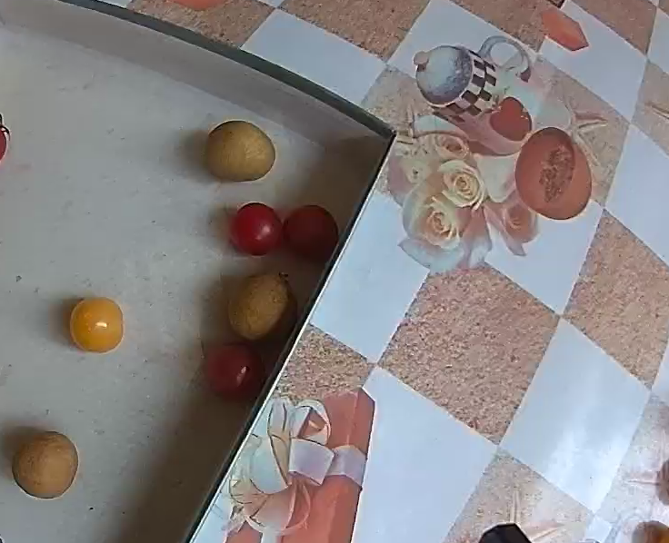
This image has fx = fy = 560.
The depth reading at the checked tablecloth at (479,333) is 23 centimetres.
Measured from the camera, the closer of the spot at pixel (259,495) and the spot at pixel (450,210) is the spot at pixel (259,495).
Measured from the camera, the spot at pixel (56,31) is 23 centimetres away.
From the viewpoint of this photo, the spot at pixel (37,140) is 22 centimetres away.
